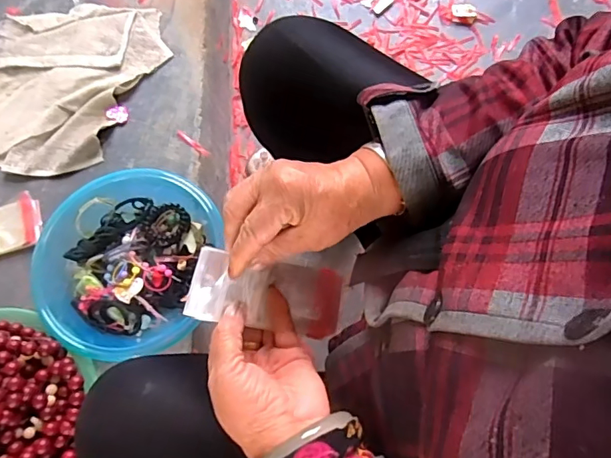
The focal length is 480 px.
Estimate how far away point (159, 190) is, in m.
0.567
